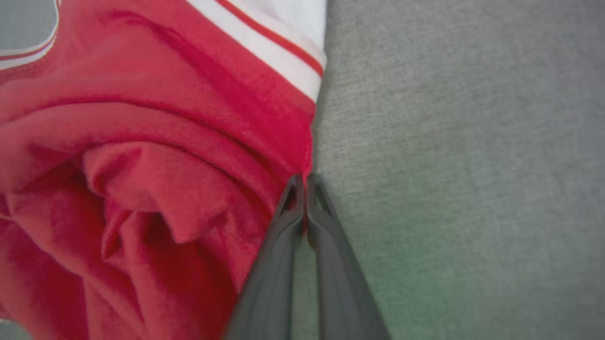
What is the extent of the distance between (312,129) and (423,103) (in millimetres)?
47

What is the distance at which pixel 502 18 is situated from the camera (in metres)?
0.09

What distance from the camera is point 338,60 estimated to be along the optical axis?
104mm

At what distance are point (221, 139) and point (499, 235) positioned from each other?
115 millimetres

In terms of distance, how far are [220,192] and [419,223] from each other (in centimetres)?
8.0

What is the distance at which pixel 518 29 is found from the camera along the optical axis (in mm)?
90

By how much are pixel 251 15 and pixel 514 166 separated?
12.2 cm

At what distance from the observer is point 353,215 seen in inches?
3.77

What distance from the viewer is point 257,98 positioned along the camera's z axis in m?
0.10

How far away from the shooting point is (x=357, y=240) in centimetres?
9.5

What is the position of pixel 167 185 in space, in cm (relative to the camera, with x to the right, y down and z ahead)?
(-5.0, 0.7, 8.6)

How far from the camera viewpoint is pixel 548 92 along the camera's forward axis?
8.3cm

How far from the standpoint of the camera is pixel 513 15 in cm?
9.1

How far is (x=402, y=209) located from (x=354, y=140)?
0.113 ft

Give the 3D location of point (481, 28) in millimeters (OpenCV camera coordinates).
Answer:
(76, -59, 93)

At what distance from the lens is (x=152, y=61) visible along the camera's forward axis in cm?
9.9

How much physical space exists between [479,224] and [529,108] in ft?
0.16

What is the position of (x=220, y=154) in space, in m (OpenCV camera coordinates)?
(-0.034, -0.005, 0.095)
